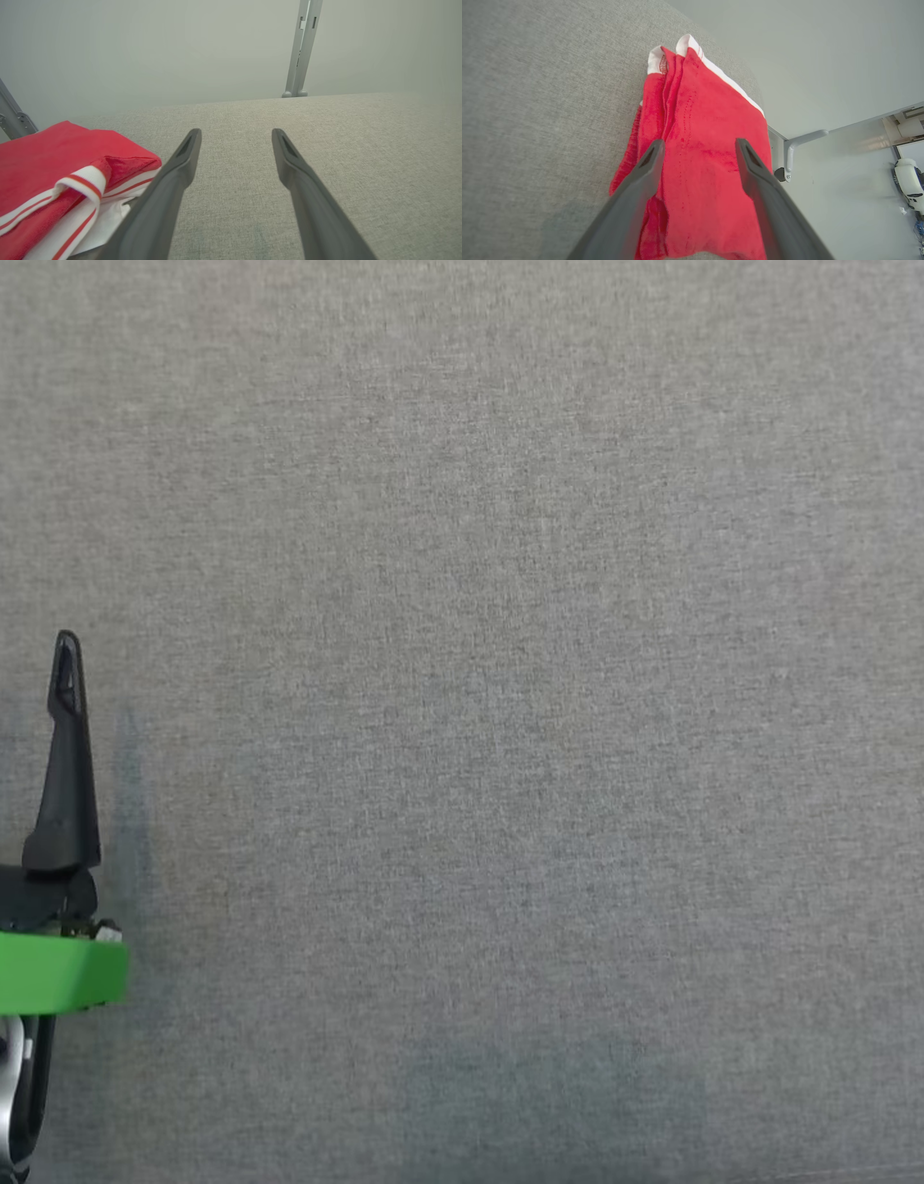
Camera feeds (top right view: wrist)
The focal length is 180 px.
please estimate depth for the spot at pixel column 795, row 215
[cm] roughly 6.2 cm
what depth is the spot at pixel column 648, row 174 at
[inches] roughly 3.2 in
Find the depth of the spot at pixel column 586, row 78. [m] roughly 0.129 m
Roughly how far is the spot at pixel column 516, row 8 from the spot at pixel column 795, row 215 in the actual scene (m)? roughly 0.205 m
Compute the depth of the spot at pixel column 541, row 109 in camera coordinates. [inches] roughly 4.2 in
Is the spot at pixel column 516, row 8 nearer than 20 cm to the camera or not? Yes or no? yes
